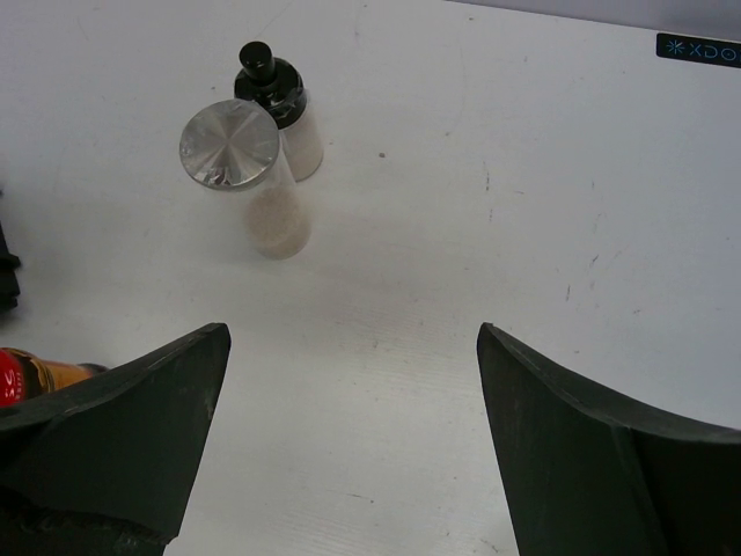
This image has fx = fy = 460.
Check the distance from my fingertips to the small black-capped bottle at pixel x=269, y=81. Around 11 inches, I'd say.
